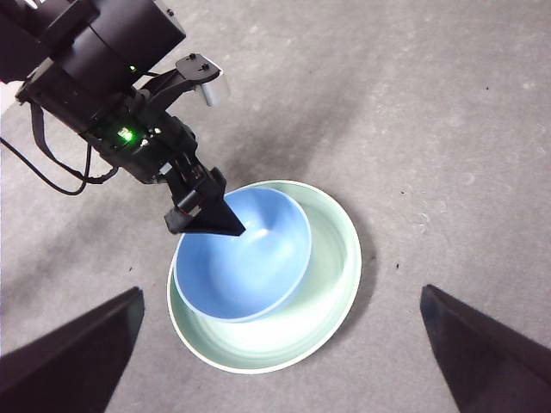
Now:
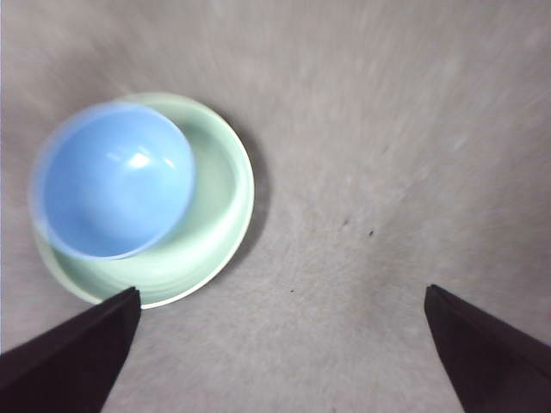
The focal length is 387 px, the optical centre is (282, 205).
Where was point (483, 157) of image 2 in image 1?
[498, 187]
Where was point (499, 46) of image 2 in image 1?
[498, 94]
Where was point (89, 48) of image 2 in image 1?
hidden
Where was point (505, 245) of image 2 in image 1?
[534, 265]
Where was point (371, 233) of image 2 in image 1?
[397, 266]
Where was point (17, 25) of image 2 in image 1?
hidden
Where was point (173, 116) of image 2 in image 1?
hidden
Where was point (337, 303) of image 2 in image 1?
[370, 335]
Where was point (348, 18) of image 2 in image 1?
[359, 95]
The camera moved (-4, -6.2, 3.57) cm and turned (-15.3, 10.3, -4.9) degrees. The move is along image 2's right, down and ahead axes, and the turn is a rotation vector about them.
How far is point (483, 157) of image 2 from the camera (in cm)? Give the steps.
Match in image 1: (498, 187)
Lens distortion: small
Without the rotation = (498, 187) rotated by (15.3, -10.3, 4.9) degrees = (426, 101)
Disparity in x = 426 - 483 = -57 px
Pixels from centre = 426 - 282 = 144 px
Depth = (focal length * move right - pixels from centre * move ahead) / disparity = (387 * (-4) - 144 * 3.57) / (-57) = (-1548 - 514.08) / (-57) = -2062.08 / (-57) = 36.2 cm
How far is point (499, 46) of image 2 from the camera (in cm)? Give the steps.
Match in image 1: (498, 94)
Lens distortion: small
Without the rotation = (498, 94) rotated by (15.3, -10.3, 4.9) degrees = (445, 3)
Disparity in x = 445 - 499 = -54 px
Pixels from centre = 445 - 282 = 163 px
Depth = (focal length * move right - pixels from centre * move ahead) / disparity = (387 * (-4) - 163 * 3.57) / (-54) = (-1548 - 581.91) / (-54) = -2129.91 / (-54) = 39.4 cm
